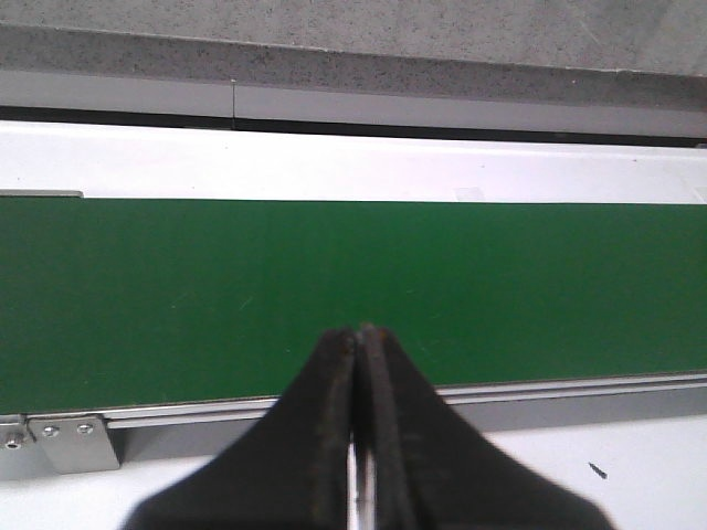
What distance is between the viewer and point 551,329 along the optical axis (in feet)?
1.124

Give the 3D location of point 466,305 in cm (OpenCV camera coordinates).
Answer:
(7.2, 4.1, 34.6)

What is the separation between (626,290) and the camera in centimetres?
37.5

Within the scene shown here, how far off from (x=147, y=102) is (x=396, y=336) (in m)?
0.338

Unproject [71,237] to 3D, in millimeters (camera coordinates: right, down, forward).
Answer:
(-174, -2, 335)

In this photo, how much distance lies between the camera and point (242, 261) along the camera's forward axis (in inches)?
13.50

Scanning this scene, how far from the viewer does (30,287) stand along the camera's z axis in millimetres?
307

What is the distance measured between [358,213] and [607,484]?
0.789 feet

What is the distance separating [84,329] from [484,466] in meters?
0.279

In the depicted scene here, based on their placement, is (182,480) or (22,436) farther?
(22,436)

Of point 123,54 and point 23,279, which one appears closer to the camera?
point 23,279

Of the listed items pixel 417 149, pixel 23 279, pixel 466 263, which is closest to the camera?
pixel 23 279

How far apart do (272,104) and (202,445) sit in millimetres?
322

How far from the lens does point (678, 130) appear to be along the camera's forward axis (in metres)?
0.624

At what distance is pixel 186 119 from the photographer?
52.6 cm

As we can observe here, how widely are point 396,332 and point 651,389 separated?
167 mm

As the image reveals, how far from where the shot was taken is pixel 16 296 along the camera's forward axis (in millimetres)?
302

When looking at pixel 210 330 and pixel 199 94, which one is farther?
pixel 199 94

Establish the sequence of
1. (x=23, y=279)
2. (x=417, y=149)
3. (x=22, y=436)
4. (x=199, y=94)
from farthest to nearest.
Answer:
(x=417, y=149) → (x=199, y=94) → (x=23, y=279) → (x=22, y=436)

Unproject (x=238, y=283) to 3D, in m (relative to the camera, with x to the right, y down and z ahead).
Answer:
(-0.071, 0.026, 0.331)

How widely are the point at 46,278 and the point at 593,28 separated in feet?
1.900

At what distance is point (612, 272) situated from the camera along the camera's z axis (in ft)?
1.263

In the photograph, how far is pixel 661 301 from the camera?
0.372 m
